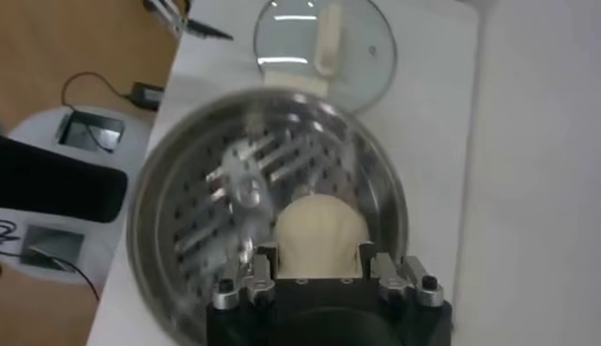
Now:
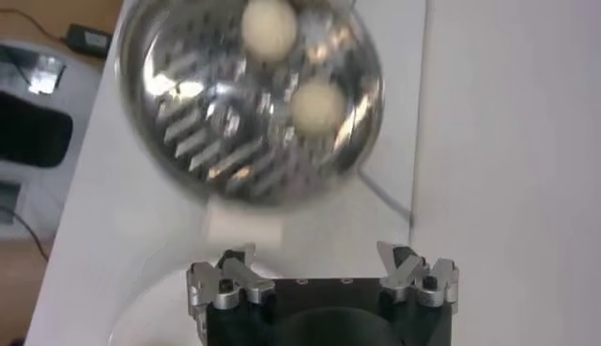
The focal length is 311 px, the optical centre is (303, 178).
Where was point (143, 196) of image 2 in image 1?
hidden
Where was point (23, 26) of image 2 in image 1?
[98, 87]
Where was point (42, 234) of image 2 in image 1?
[97, 282]
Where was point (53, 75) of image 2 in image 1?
[116, 133]
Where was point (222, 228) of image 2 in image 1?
hidden
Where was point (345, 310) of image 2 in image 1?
on the gripper
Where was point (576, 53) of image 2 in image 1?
out of view
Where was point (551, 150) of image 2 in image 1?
out of view
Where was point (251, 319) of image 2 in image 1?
on the gripper
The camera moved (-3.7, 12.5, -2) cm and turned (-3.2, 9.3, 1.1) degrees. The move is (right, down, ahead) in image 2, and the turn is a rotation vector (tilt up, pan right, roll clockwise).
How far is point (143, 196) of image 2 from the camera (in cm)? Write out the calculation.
In image 1: hidden, so can't triangulate
Depth by eye ~ 48.9 cm
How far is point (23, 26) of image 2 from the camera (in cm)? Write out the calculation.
In image 1: (98, 87)
Lens distortion: small
Corrected for the turn = (98, 87) rotated by (3.2, -9.3, -1.1) degrees = (9, 59)
Parallax in y = 59 - 26 = 33 px
Pixels from centre = 59 - 178 = -119 px
Depth = (focal length * move down - pixels from centre * move ahead) / parallax = (311 * 12.5 - (-119) * (-2)) / 33 = (3887.5 - 238) / 33 = 3649.5 / 33 = 110.6 cm
